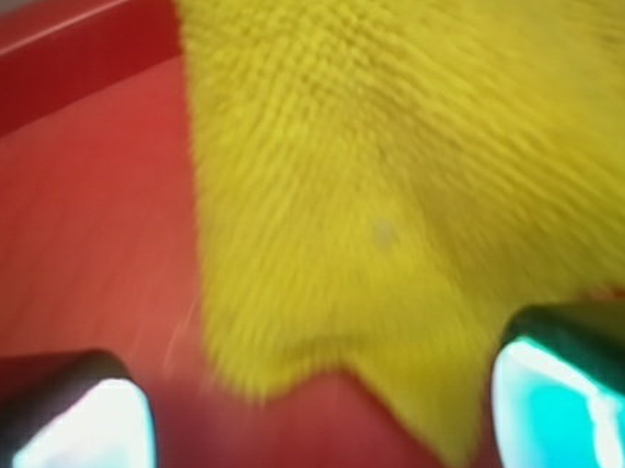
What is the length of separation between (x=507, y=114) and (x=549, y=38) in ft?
0.050

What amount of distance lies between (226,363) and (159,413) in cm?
1.5

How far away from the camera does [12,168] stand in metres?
0.103

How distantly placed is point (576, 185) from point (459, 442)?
5.3cm

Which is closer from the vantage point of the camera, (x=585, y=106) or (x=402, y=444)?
(x=585, y=106)

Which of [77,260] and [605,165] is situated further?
[77,260]

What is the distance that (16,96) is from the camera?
101 mm

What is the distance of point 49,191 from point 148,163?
0.021 meters

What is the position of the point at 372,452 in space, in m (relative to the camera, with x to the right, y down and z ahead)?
(0.011, 0.041, 0.091)

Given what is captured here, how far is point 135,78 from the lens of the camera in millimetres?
112

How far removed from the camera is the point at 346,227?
80 millimetres

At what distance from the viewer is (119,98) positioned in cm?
11.0

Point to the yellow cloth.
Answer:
(423, 161)

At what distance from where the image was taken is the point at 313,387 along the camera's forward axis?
9.4 cm

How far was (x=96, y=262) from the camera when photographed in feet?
0.322

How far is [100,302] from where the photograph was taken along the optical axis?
0.315 feet

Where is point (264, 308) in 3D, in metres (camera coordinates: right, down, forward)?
(-0.009, 0.013, 0.086)
